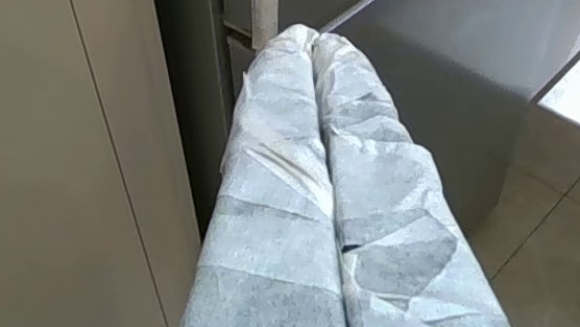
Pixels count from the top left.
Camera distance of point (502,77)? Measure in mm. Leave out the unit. 991
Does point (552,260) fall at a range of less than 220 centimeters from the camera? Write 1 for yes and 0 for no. 1
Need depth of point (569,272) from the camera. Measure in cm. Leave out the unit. 131.9
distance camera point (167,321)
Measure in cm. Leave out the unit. 83.3
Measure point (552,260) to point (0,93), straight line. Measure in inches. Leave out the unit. 44.5
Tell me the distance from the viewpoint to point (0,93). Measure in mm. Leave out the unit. 467
